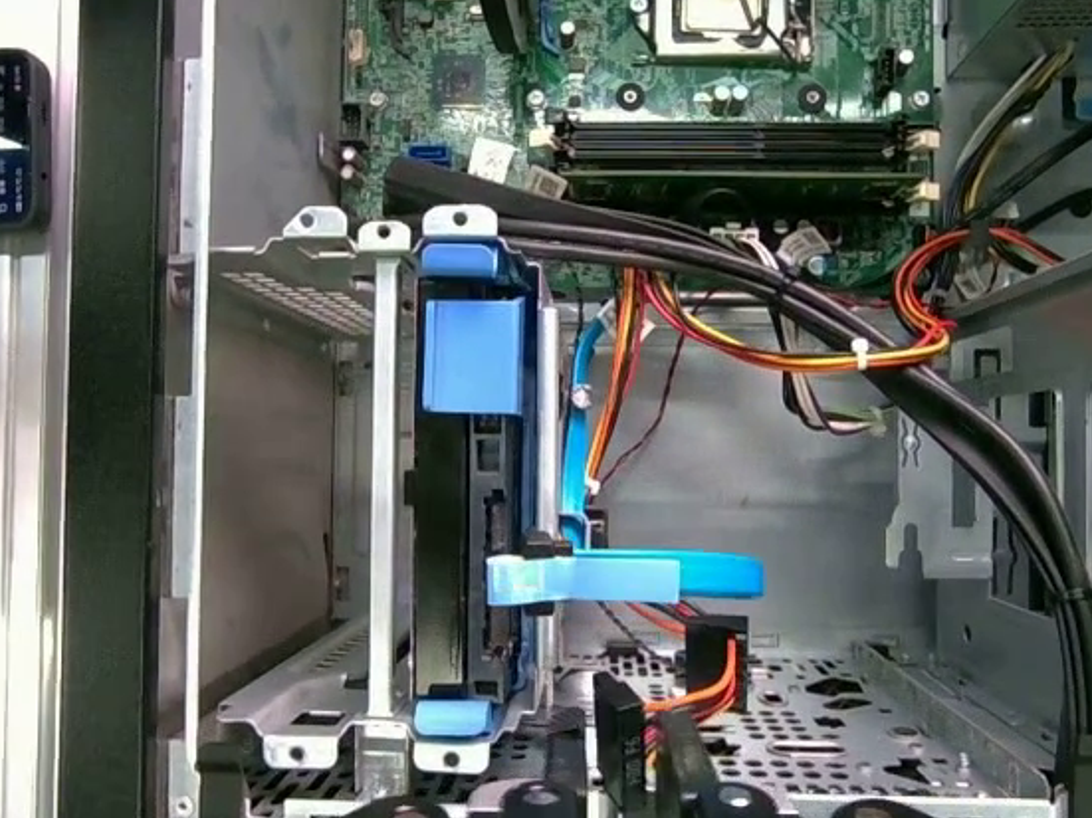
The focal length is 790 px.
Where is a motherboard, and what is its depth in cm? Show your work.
Location: (720, 90)
Edge pixels: (343, 119), (934, 119)
Apparent size = 934 − 343 = 591 px
Actual size ≈ 24.1 cm
Depth = focal length × actual size ÷ apparent size = 790 × 24.1 ÷ 591 = 32.2 cm
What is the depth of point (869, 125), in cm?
31.3
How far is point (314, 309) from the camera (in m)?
0.27
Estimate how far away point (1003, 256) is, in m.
0.30
